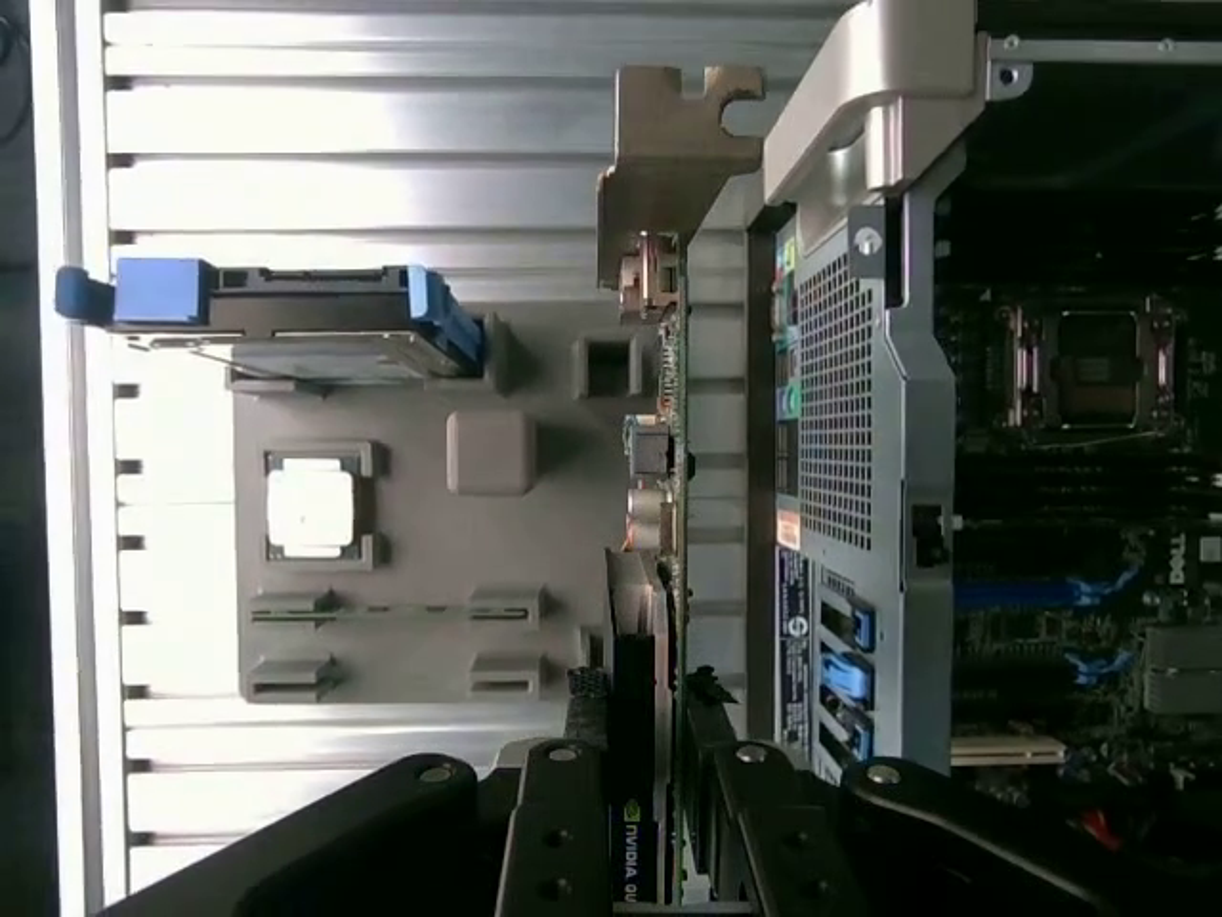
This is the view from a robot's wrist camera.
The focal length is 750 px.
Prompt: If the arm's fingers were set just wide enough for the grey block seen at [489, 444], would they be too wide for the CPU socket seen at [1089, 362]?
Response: No.

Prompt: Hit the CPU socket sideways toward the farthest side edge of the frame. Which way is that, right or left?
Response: Left.

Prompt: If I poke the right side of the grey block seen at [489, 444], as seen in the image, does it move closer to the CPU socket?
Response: No.

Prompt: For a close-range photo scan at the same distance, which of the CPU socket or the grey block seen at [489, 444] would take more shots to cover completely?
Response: The CPU socket.

